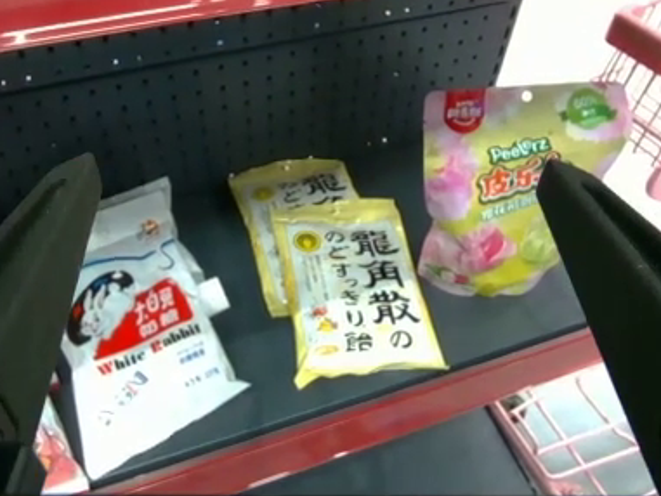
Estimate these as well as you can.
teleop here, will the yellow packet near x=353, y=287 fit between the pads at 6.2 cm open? No.
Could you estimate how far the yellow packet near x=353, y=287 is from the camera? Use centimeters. 52.5
